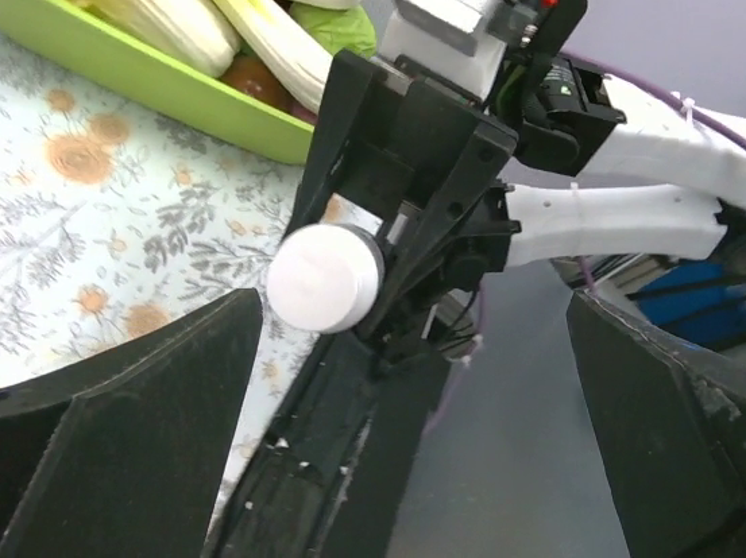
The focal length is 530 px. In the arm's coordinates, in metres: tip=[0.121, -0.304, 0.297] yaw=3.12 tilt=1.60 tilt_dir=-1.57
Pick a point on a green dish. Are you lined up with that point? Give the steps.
Green dish: at (39, 19)
Spot straight below the gripper: (119, 512)
Gap right in the picture ≈ -0.179 m
Gap up in the picture ≈ 0.281 m
Picture right, in the arm's axes = (cos(yaw), sin(yaw)) = (cos(3.12), sin(3.12)) = (-1.000, 0.022)
Picture up, in the arm's axes = (-sin(yaw), cos(yaw)) = (-0.022, -1.000)
Move = gap right × picture right + gap up × picture up = -0.179 × (-1.000, 0.022) + 0.281 × (-0.022, -1.000) = (0.173, -0.285) m
New position = tip + move = (0.121, -0.304) + (0.173, -0.285) = (0.294, -0.589) m
Length of the move = √(0.173² + (-0.285)²) = 0.333 m
Lined up (within 0.02 m)? 0.333 ≥ 0.02, so no
